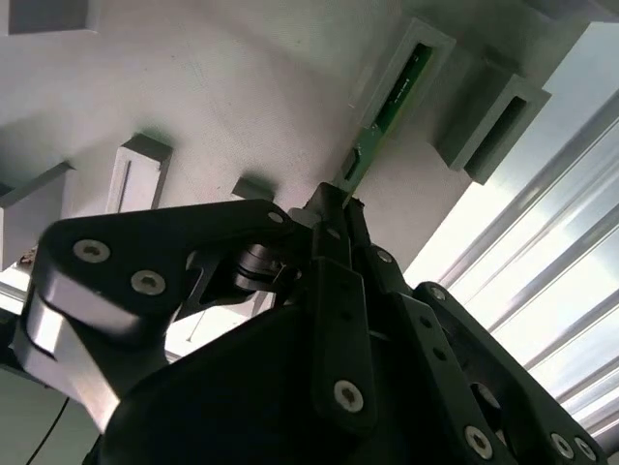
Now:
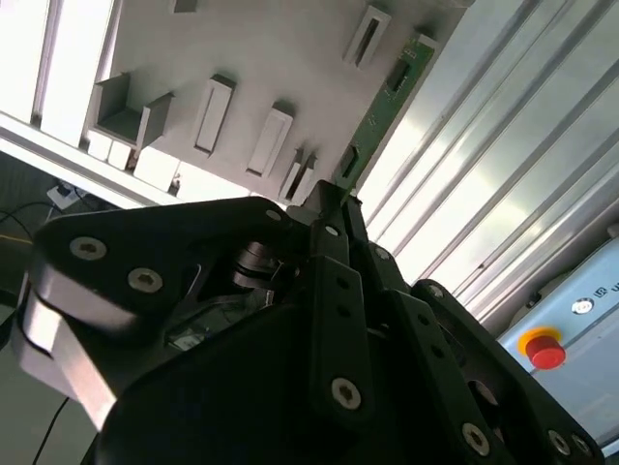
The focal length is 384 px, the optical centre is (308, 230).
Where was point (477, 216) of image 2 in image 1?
[558, 333]
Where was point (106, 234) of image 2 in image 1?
on the gripper
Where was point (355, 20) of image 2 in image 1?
[378, 41]
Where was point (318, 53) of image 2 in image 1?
[312, 98]
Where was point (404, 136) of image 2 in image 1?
[454, 224]
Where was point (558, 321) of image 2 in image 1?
out of view
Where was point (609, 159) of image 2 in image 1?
out of view
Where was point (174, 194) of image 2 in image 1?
hidden
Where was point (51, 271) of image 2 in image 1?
on the gripper
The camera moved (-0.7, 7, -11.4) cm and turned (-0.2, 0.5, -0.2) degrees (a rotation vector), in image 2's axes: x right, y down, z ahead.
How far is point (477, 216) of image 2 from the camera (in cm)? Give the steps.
In image 1: (558, 333)
Lens distortion: small
Without the rotation = (558, 333) rotated by (0.2, -0.5, 0.2) degrees = (553, 332)
Parallax in y = 332 - 216 = 116 px
Pixels from centre = 332 - 230 = 102 px
Depth = (focal length * move down - pixels from centre * move ahead) / parallax = (384 * 7 - 102 * (-11.4)) / 116 = (2688 - (-1162.8)) / 116 = 3850.8 / 116 = 33.2 cm
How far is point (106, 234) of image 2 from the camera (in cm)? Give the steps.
In image 1: it moves with the camera, so can't triangulate
Depth by eye ≈ 7.6 cm
